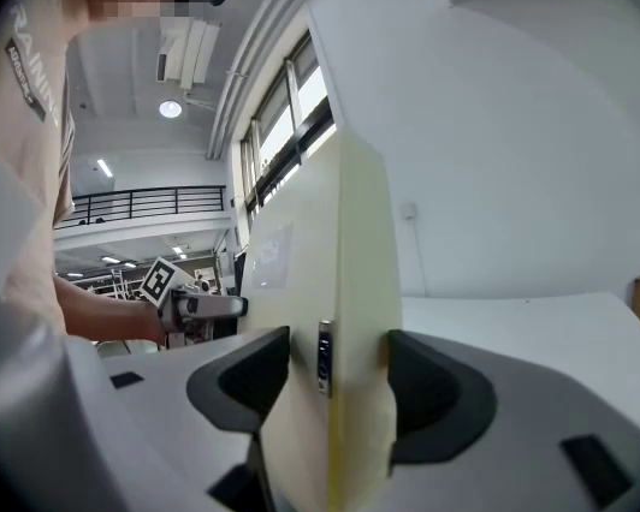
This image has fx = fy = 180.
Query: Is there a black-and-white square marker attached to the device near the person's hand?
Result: Yes, a black-and-white square marker is attached to the device near the person's hand.
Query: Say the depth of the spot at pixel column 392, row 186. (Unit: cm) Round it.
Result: 98 centimeters.
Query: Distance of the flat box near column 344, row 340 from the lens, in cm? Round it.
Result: 10 centimeters.
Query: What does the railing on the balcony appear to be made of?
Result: The railing appears to be made of metal.
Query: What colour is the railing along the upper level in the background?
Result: The railing along the upper level is black.
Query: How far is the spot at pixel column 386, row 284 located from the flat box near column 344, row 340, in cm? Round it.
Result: 5 centimeters.
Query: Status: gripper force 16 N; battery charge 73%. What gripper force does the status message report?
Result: The status message reports a gripper force of 16 N.
